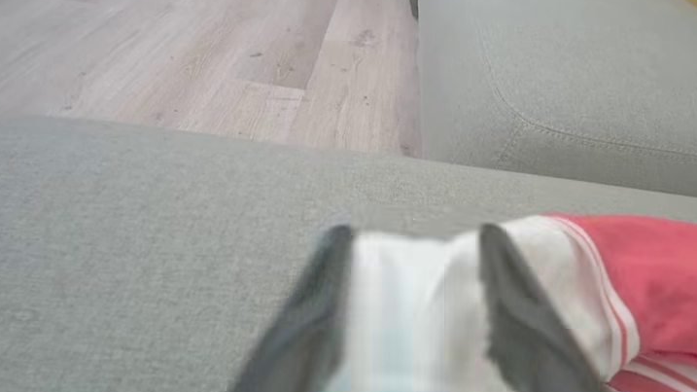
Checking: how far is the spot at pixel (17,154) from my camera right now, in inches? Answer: 11.9in.
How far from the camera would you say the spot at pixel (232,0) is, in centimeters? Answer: 153.5cm.
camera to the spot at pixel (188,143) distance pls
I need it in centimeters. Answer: 33.0cm.
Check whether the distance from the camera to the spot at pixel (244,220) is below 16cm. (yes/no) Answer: No.
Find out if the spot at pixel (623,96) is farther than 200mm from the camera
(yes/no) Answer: Yes.
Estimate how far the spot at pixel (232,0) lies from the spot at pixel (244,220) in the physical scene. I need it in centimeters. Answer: 144.8cm.
